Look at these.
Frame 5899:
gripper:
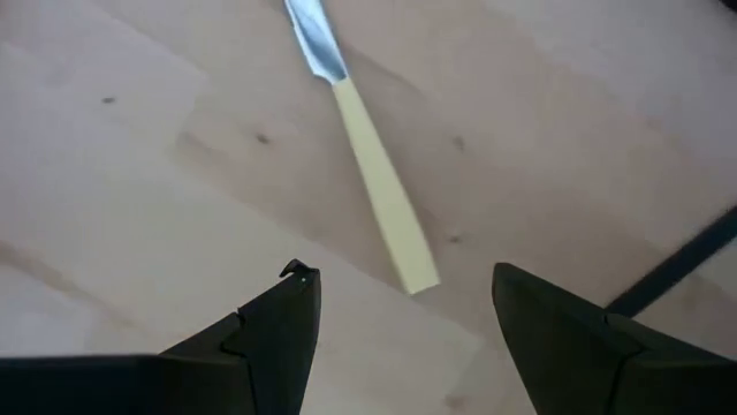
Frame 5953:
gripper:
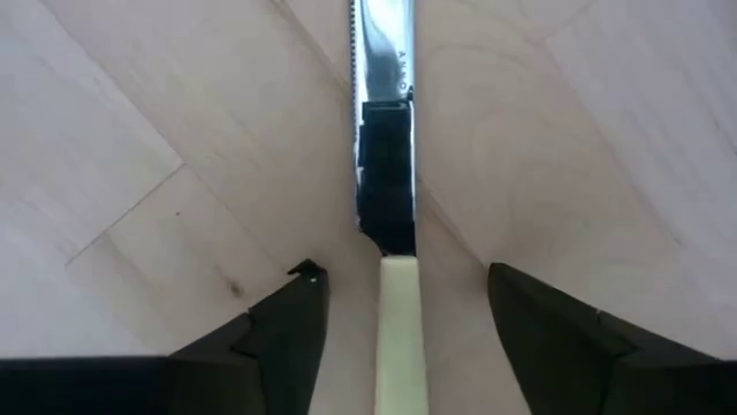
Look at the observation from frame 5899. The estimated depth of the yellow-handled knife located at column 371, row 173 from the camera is 19 cm.
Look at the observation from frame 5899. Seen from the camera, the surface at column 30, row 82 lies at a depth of 18 cm.
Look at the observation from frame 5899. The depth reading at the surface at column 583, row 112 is 18 cm.
